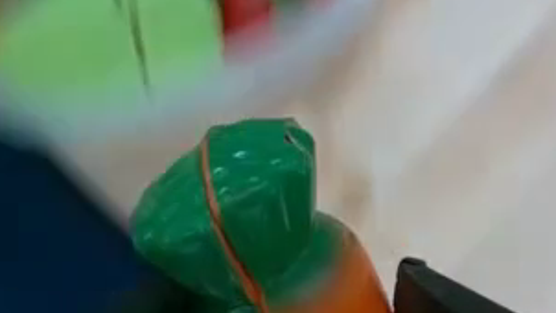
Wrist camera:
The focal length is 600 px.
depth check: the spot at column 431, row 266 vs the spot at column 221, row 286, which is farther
the spot at column 431, row 266
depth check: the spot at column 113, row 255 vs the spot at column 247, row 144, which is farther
the spot at column 113, row 255
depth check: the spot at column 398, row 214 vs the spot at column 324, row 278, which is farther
the spot at column 398, row 214
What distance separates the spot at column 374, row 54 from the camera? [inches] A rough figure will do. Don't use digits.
ten inches
